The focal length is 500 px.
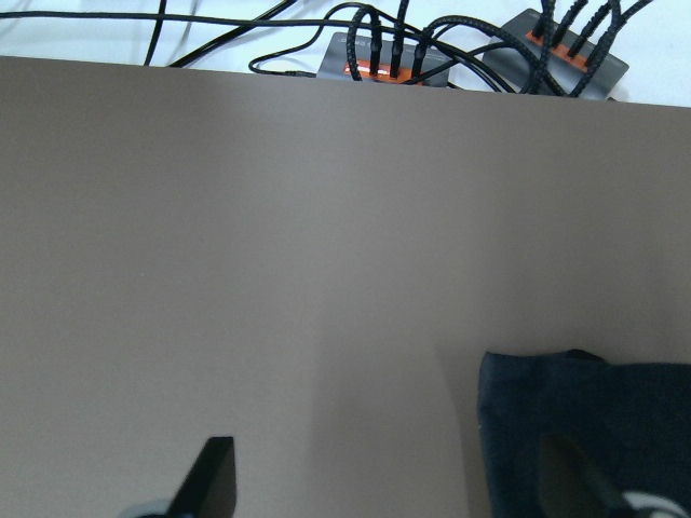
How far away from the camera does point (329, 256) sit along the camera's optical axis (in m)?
0.27

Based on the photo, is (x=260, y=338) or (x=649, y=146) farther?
(x=649, y=146)

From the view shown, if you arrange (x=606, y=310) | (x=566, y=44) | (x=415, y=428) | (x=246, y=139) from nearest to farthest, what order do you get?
(x=415, y=428) < (x=606, y=310) < (x=246, y=139) < (x=566, y=44)

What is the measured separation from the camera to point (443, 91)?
1.016 feet

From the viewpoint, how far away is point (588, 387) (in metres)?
0.24

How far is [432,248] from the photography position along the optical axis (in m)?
0.27

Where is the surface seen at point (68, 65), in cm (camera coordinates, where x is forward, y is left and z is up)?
(31.3, 17.4, 12.3)

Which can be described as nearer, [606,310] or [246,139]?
[606,310]

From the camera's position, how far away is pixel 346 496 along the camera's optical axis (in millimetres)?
220

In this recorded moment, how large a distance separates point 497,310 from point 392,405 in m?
0.07

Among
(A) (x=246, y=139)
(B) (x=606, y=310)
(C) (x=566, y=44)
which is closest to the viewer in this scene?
(B) (x=606, y=310)

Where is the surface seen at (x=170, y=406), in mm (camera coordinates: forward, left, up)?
(237, 83, -68)

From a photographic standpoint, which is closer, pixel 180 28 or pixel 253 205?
pixel 253 205

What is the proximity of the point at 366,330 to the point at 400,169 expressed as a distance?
0.10 meters

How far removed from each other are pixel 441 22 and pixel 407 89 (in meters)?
0.06

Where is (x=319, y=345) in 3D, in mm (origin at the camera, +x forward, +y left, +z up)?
(251, 13, -42)

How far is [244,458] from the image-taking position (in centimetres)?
22.7

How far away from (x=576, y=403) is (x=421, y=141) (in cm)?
16.4

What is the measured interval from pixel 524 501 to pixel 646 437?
68 mm

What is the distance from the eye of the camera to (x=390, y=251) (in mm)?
272

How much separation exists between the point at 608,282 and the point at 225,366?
204 millimetres

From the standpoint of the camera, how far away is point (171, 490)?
22.0 centimetres

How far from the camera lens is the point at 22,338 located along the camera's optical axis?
0.25 metres
